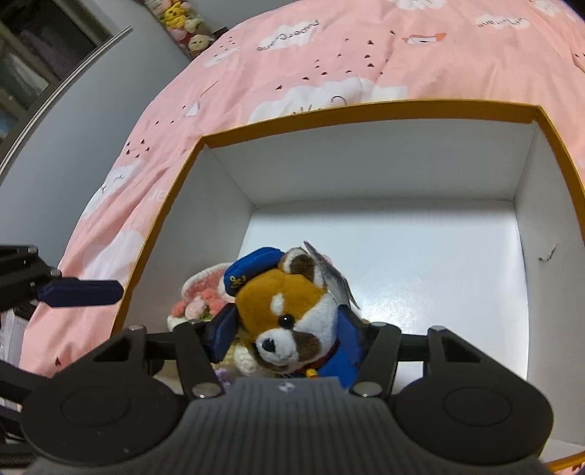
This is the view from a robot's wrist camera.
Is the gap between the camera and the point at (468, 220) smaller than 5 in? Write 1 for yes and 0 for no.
0
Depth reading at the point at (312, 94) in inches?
13.5 in
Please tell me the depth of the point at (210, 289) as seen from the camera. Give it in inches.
8.4 in
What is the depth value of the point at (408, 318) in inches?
8.0 in
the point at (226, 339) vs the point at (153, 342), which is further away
The point at (226, 339)
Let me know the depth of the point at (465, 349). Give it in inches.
2.8 in
